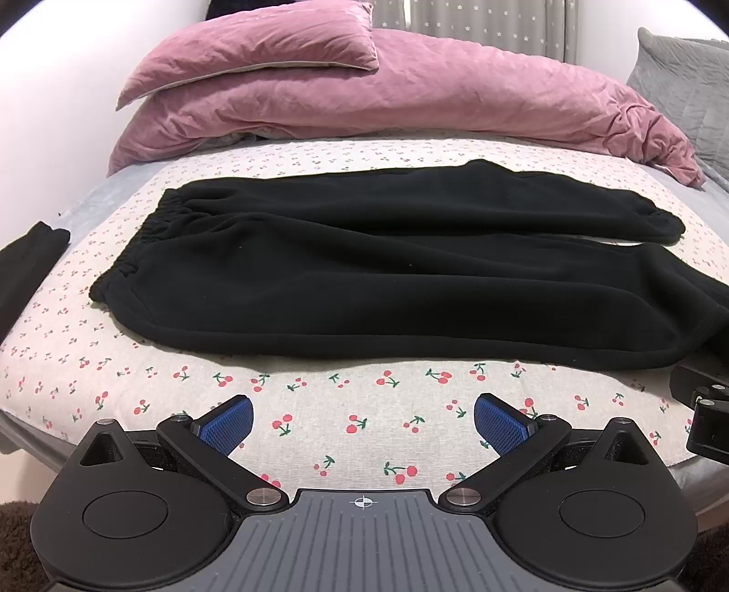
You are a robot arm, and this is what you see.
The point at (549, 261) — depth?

30.2 centimeters

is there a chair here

no

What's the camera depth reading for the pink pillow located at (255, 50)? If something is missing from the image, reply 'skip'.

54.3 centimeters

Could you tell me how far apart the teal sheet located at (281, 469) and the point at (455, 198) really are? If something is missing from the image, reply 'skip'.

skip

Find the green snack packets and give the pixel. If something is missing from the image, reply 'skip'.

skip

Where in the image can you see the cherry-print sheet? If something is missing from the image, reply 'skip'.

(365, 410)

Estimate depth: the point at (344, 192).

39.8 centimeters

